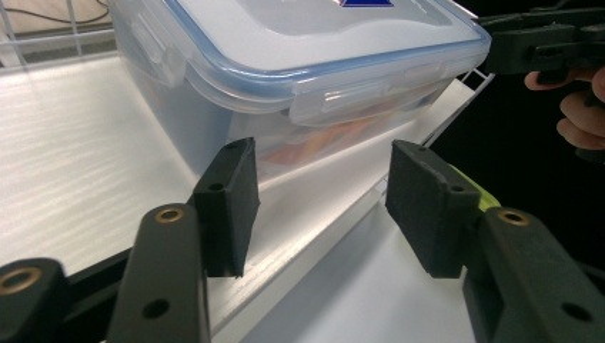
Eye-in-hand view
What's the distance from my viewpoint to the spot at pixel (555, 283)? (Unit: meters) 0.05 meters or so.
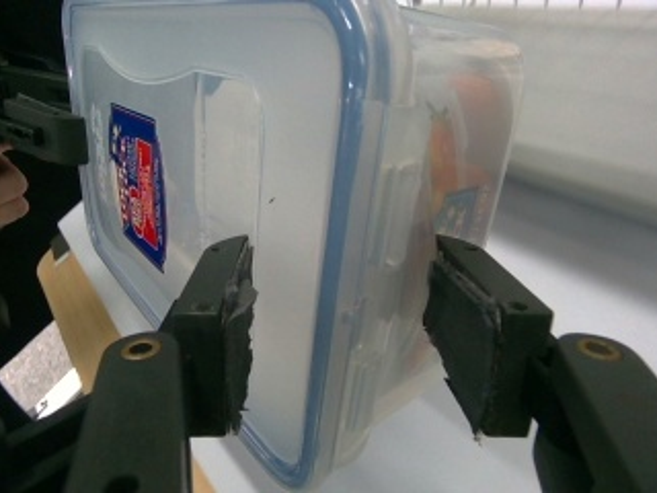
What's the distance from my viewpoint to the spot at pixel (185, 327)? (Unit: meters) 0.07 meters or so.
